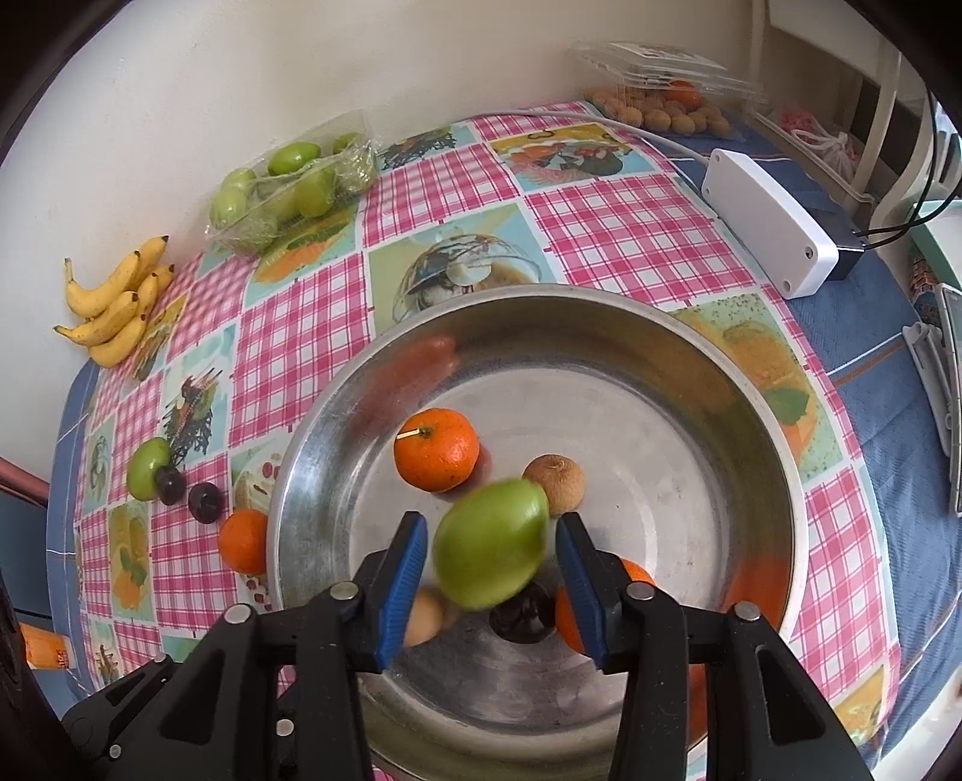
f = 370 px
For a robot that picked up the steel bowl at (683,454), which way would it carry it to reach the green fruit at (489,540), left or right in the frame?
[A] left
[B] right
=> A
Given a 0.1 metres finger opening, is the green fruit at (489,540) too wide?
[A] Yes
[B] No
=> B
